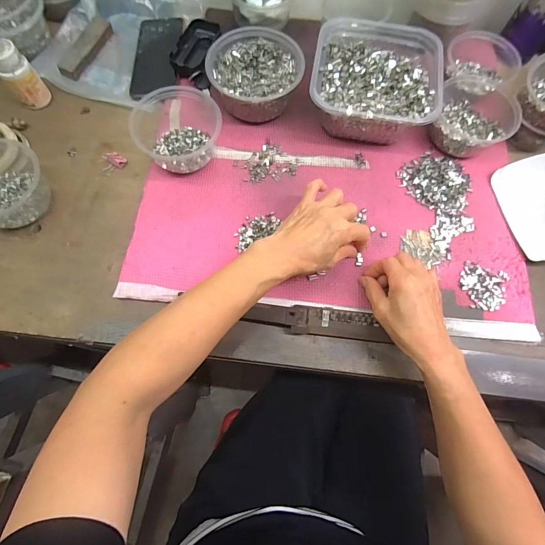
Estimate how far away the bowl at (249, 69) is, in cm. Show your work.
Opposite edges: (204, 68), (305, 68)
True size ≈ 14.9 cm
Size in pixels = 305 - 204 = 101 px
Focal length ≈ 330 px
Distance = focal length * true size / size in pixels = 330 * 14.9 / 101 = 48.7 cm
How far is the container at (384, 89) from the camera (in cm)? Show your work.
Opposite edges: (309, 82), (443, 82)
True size ≈ 19.7 cm
Size in pixels = 443 - 309 = 134 px
Distance = focal length * true size / size in pixels = 330 * 19.7 / 134 = 48.5 cm
